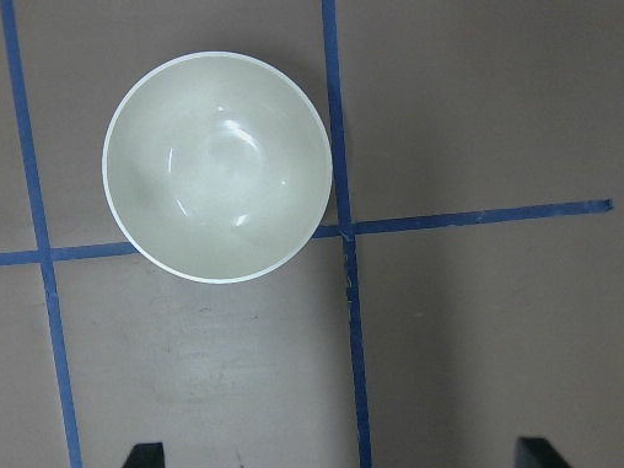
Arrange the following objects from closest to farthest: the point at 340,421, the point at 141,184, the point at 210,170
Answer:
the point at 141,184
the point at 210,170
the point at 340,421

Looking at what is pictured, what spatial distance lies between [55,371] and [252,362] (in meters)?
0.161

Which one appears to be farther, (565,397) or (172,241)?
(565,397)

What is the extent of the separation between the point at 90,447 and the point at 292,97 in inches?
12.99

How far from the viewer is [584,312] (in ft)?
1.515

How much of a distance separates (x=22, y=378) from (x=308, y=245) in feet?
0.849

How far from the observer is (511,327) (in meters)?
0.462

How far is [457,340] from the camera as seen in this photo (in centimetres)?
46.2

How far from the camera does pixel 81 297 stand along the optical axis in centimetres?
44.9

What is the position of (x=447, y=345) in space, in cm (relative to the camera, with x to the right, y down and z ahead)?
(10.9, 9.0, 46.2)

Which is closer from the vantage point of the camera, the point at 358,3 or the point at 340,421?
the point at 358,3

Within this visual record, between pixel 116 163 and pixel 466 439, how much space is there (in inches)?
13.79

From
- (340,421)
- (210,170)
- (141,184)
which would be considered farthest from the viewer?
(340,421)

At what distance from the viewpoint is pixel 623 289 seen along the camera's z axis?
46.0 cm

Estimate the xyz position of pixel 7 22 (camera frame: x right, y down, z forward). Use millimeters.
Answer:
(-228, -158, 422)

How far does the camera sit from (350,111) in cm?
43.9

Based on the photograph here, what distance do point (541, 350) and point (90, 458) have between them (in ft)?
1.252

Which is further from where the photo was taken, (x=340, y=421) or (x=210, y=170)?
(x=340, y=421)

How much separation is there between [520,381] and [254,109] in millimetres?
303

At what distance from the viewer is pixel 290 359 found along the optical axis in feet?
1.511

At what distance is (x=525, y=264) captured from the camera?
0.456m

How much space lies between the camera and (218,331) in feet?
1.498

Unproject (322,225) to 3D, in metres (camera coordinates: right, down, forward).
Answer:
(0.008, -0.007, 0.450)
